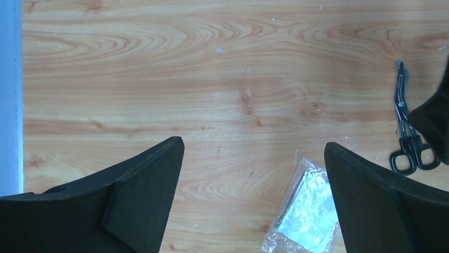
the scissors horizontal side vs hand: right
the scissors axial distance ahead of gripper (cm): 10
